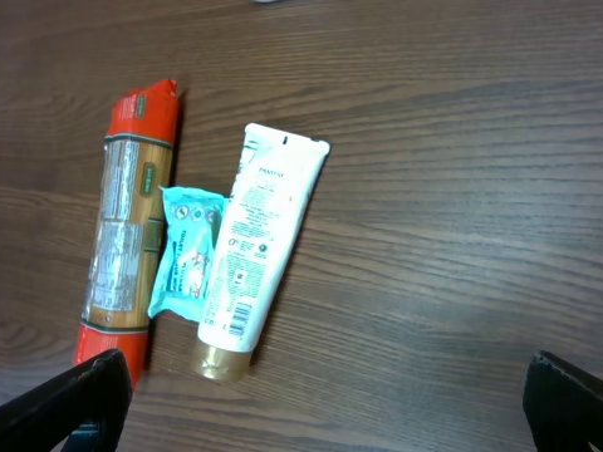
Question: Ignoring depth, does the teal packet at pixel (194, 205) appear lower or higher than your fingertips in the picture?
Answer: higher

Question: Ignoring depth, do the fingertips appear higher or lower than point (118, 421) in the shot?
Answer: higher

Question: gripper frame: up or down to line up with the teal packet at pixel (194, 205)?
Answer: down

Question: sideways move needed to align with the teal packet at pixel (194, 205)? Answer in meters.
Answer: left: 0.122 meters

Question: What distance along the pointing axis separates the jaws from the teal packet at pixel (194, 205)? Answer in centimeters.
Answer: 27.4 centimeters

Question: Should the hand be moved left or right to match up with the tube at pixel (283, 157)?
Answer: left

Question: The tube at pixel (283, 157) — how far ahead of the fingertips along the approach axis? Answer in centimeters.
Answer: 26.9 centimeters

